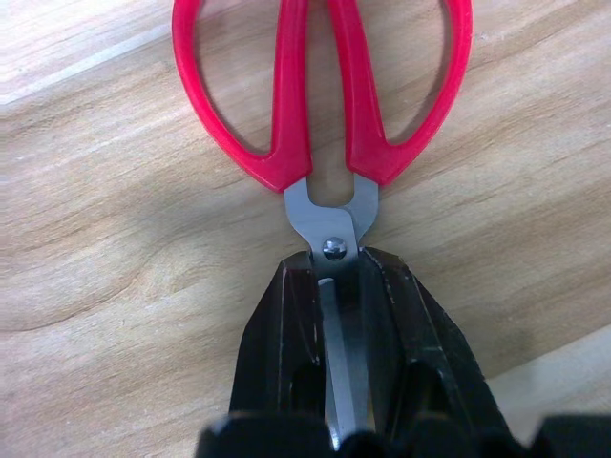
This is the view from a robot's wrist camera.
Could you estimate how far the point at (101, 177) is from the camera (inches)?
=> Roughly 4.4 inches.
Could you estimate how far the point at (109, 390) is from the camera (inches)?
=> Roughly 4.3 inches.
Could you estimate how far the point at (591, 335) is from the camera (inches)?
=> Roughly 4.1 inches.
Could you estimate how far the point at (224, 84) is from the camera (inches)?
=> Roughly 4.4 inches.
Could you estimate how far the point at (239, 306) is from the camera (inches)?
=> Roughly 4.3 inches.
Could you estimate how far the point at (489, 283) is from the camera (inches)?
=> Roughly 4.2 inches.
